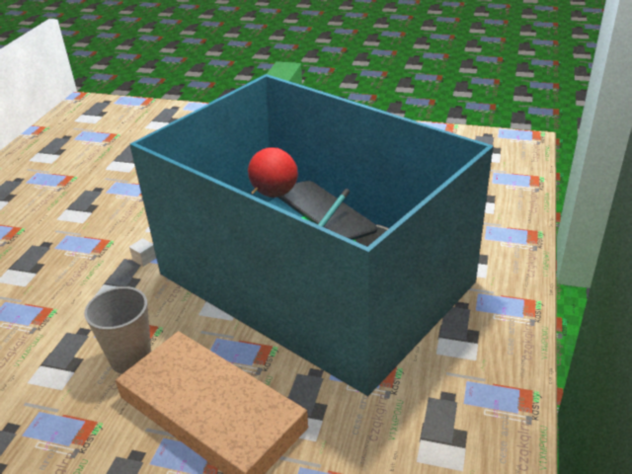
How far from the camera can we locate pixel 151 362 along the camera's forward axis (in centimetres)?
83.5

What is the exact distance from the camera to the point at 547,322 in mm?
907

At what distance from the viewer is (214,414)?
76.8 centimetres

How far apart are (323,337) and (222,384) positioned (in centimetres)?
13.0

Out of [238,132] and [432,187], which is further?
[238,132]

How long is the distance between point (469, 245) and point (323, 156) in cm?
27.2

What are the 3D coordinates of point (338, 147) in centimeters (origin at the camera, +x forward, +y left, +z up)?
(101.5, -3.3, 13.2)

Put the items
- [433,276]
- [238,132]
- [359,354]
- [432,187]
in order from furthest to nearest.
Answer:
[238,132] → [432,187] → [433,276] → [359,354]

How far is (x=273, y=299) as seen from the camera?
85.1 cm

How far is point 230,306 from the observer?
3.050 ft

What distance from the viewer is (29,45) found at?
4.564 feet

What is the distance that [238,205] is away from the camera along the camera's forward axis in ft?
2.617

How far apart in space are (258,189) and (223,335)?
19.9 centimetres

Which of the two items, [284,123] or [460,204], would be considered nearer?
[460,204]

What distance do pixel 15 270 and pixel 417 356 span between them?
0.617m

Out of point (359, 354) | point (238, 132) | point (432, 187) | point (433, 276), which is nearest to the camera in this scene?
point (359, 354)

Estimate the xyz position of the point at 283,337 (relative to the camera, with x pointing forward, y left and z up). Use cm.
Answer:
(87.9, 4.1, -12.8)

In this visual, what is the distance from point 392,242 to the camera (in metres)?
0.723

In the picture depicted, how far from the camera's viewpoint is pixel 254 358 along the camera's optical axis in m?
0.877

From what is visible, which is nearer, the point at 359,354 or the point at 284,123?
the point at 359,354

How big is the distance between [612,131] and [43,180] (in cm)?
140.3

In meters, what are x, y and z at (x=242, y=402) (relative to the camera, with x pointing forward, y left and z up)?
(0.780, 0.083, -0.187)

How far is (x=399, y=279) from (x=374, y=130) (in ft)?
0.875
